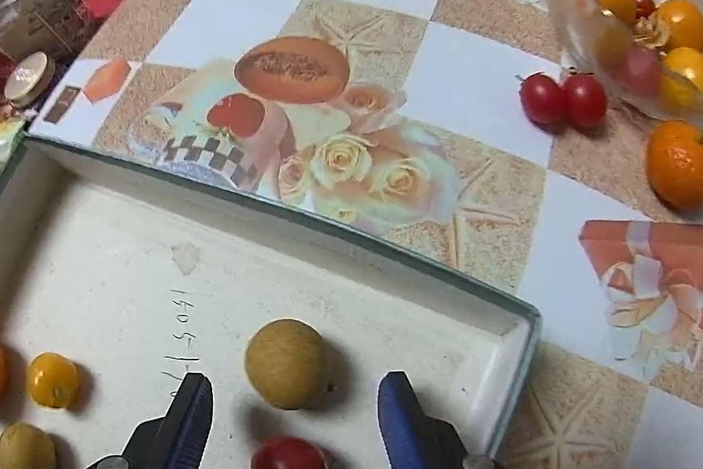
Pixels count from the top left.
1. Is the strip of image to the left of the tray at column 111, row 263 wider than the strip to its right?
no
2. If the photo were rotated 180 degrees, which side would the tray at column 111, row 263 end up on, right or left?
right
